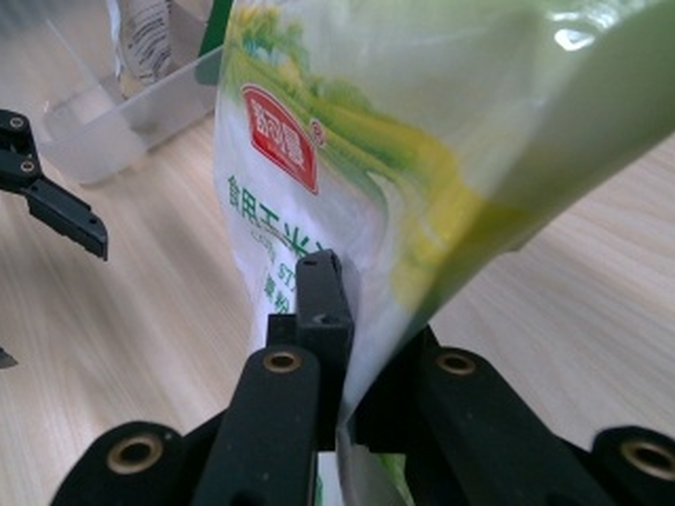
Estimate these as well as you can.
Of the spot at (526, 315) and the pouch at pixel (439, 138), the camera is closer to the pouch at pixel (439, 138).
Along the camera's viewing axis, the spot at (346, 433) is 8 centimeters out.
The spot at (410, 150) lies at roughly 7 centimeters from the camera.
In the depth comparison of the spot at (62, 51) and the spot at (323, 372), the closer one is the spot at (323, 372).
The picture puts the spot at (112, 142) at a depth of 30 centimeters.
The spot at (125, 178) lies at roughly 33 centimeters from the camera.
The distance separating the spot at (112, 142) and the spot at (62, 51) is roughly 13 centimeters.
